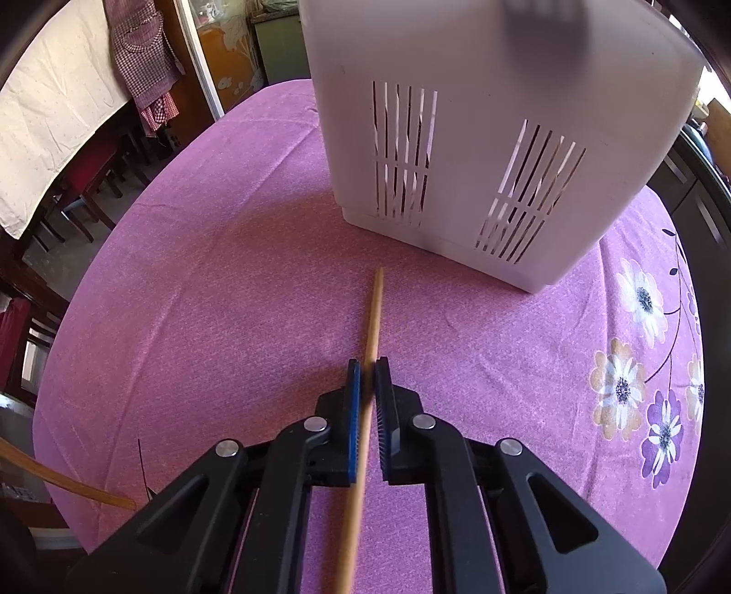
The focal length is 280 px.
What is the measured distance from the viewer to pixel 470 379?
0.413 feet

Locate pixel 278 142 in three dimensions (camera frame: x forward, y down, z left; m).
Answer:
(0.222, -0.147, 0.078)

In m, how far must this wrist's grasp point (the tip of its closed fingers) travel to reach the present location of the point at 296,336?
0.041

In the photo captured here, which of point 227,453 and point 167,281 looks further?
point 167,281

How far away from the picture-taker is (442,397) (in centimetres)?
12.3

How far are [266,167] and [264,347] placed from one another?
0.152 m

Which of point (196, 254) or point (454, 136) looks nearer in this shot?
point (454, 136)

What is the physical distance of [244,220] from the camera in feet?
0.585

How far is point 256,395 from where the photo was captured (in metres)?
0.127

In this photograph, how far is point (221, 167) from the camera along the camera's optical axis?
0.213 m

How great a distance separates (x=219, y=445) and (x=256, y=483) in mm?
15

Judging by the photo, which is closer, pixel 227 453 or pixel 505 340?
pixel 227 453

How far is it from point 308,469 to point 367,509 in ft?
0.210

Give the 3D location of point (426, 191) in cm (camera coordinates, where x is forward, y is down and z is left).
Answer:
(11.6, -4.9, -2.8)

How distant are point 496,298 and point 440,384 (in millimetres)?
58

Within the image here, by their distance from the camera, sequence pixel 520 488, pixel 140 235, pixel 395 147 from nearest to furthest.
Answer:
pixel 520 488, pixel 395 147, pixel 140 235

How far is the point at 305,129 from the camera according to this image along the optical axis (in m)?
0.229

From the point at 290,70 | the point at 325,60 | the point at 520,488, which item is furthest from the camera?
the point at 290,70

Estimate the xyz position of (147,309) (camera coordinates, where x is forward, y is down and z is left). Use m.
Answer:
(0.152, 0.005, 0.148)

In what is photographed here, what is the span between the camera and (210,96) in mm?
761

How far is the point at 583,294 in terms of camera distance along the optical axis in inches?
5.57

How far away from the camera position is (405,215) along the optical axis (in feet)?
0.449

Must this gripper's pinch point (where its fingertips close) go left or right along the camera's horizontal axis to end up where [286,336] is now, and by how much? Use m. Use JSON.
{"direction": "left", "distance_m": 0.040}

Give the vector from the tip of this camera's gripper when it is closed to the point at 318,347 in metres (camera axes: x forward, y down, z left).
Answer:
(0.008, -0.014, 0.023)

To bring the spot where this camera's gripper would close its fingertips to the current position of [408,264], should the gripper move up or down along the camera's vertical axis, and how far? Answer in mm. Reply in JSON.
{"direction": "up", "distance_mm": 57}

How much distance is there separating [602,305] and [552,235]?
9.2 cm

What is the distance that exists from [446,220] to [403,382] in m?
0.080
